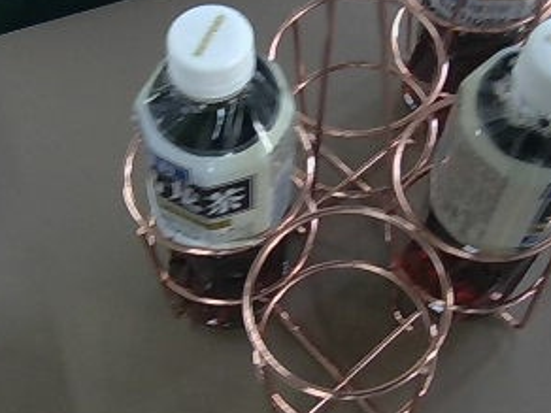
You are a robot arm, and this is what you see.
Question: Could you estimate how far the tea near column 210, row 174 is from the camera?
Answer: 353mm.

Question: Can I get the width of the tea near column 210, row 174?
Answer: 63mm.

